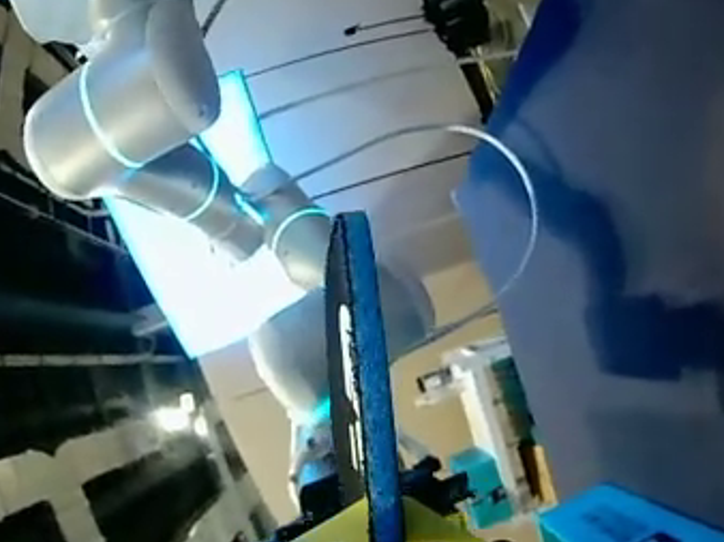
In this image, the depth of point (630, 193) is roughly 16.3 inches.
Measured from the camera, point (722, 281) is 12.0 inches away.
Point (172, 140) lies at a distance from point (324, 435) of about 11.2 inches.
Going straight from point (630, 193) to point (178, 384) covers 277.2 inches.
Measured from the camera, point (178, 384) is 254.4 inches away.
